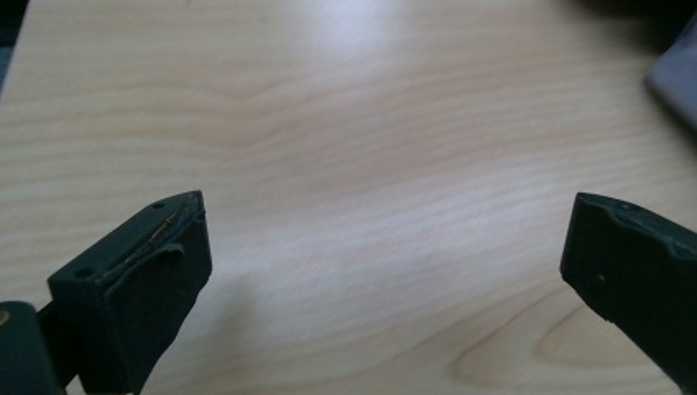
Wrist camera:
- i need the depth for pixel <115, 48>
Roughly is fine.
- 6 in.
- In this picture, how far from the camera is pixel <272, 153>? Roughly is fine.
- 5 in.
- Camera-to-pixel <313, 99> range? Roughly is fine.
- 6 in.
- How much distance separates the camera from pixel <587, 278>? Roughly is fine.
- 3 in.
